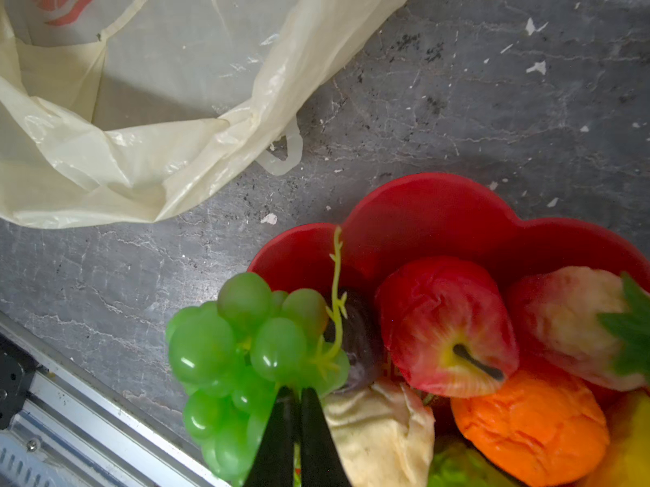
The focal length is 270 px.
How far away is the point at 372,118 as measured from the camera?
19.7cm

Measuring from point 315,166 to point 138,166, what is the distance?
114 millimetres

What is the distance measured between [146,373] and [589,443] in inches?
11.56

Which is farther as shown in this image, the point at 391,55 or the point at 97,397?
the point at 97,397

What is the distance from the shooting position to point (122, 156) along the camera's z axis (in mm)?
146

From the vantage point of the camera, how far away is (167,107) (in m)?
0.207

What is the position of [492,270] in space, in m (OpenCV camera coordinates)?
(0.096, 0.015, 0.168)

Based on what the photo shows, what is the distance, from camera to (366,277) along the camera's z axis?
191mm

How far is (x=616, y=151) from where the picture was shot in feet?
0.619

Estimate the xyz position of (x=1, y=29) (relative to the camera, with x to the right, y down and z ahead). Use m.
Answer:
(-0.214, -0.134, 0.160)

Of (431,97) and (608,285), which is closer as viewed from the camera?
(608,285)

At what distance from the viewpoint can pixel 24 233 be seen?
22.6cm

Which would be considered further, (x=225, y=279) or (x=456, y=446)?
(x=225, y=279)

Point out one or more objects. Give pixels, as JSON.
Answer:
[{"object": "grapes", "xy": [237, 350]}]

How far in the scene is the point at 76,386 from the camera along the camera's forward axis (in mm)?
230

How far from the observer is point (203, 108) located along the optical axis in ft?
0.672

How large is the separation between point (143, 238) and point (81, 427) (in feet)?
0.589

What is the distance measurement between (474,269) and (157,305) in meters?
0.232
